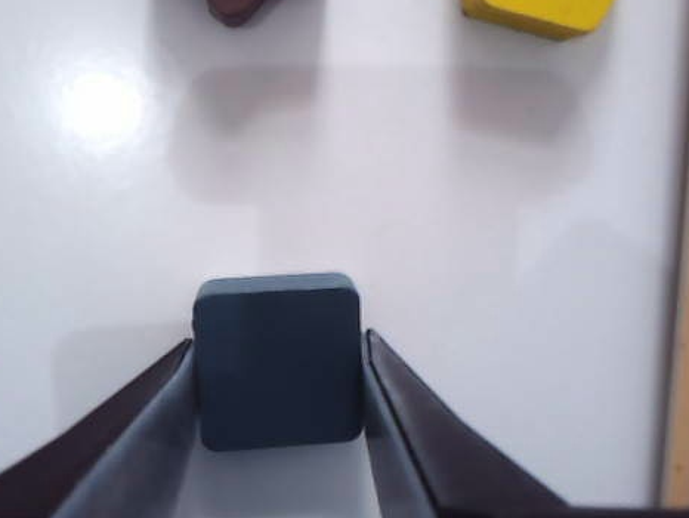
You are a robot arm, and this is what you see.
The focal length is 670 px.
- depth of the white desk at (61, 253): 14.2 cm
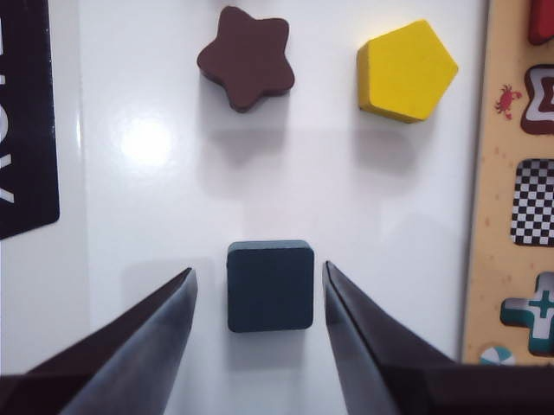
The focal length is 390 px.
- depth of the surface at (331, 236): 16.6 cm
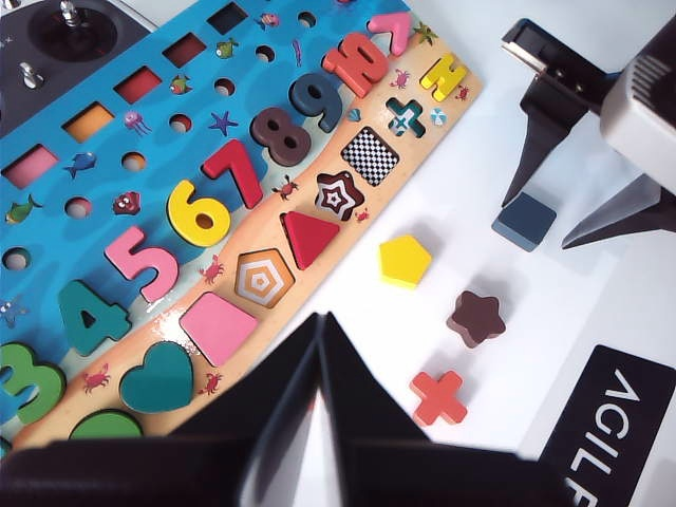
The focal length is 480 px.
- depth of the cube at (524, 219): 33.6 cm
